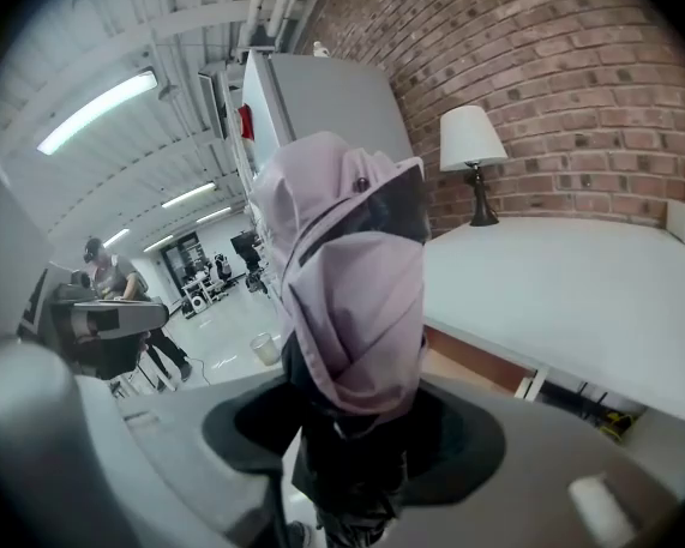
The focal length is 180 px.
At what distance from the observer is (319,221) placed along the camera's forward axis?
0.232ft

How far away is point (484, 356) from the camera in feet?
0.811

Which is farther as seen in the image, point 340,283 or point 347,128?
point 347,128

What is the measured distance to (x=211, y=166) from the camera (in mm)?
2786

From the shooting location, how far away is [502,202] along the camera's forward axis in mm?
499

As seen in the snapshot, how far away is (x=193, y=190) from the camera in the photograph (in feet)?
10.102

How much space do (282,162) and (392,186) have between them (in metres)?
0.057

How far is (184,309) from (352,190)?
4.958 m

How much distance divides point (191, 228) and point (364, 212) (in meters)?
4.815

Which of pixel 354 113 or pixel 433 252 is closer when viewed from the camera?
pixel 433 252

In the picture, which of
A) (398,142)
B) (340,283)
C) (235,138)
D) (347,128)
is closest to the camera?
(340,283)

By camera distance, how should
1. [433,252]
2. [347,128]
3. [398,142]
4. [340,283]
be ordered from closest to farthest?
[340,283] → [433,252] → [347,128] → [398,142]

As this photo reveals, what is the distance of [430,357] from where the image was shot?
40.2 centimetres

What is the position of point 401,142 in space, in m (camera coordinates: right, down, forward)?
(0.235, -0.546, 0.638)

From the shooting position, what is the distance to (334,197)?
7.4 cm

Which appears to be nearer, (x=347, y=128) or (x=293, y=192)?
(x=293, y=192)

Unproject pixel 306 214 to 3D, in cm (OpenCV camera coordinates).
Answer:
(-1.5, -2.5, 7.4)

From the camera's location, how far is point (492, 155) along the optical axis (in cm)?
35.3

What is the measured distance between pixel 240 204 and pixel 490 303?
4.702 meters

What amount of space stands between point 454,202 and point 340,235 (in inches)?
32.49

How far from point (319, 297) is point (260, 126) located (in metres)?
0.713

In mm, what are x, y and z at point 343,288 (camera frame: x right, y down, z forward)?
(0, 5, 67)

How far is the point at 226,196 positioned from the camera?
140.80 inches
